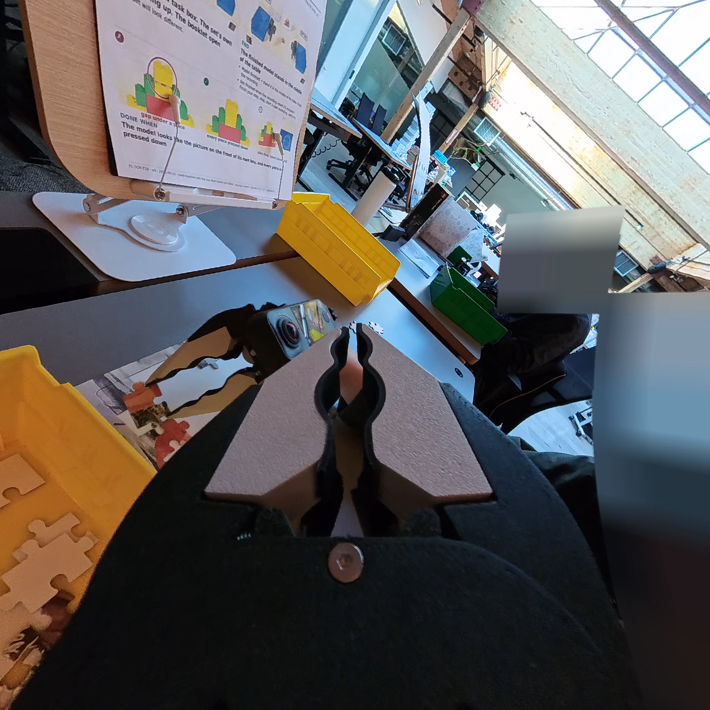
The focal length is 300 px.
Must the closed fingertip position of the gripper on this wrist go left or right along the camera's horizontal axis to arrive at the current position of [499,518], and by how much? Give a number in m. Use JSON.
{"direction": "right", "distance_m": 0.030}

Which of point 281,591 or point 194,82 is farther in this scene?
point 194,82

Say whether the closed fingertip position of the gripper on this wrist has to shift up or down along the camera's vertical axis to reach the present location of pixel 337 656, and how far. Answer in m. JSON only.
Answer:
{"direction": "down", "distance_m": 0.055}

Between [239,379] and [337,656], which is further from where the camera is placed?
[239,379]

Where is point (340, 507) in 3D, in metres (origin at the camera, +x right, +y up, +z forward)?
(-0.018, -0.192, 0.374)

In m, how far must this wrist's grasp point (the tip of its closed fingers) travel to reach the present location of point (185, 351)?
0.22

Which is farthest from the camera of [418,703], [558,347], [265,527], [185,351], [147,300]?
[558,347]

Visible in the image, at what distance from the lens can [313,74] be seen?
0.43m

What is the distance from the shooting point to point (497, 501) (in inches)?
2.48

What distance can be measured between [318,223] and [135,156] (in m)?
0.42

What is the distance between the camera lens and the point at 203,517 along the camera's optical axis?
61 millimetres

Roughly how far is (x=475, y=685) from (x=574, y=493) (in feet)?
1.56

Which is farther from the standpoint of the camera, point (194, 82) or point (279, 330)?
point (194, 82)

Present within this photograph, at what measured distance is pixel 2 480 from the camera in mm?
217

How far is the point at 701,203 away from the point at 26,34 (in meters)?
7.56

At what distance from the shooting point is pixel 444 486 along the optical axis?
66 mm

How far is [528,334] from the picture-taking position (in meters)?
1.22

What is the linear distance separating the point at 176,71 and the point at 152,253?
23.2 centimetres

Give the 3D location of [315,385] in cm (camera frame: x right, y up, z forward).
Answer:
(-1.3, -1.0, 9.5)

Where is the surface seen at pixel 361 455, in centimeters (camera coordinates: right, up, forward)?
(1.0, -15.2, 44.9)

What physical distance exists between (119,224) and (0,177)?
1.39 m

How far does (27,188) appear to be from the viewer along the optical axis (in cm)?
121.0

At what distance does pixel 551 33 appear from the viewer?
4547mm

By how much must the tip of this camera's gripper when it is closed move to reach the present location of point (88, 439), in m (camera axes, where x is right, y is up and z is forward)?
(-0.178, -0.071, 0.047)

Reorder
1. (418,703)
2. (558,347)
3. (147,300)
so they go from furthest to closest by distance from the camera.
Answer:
(558,347)
(147,300)
(418,703)

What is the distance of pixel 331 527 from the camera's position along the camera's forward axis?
34.8cm

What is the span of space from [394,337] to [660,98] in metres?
7.01
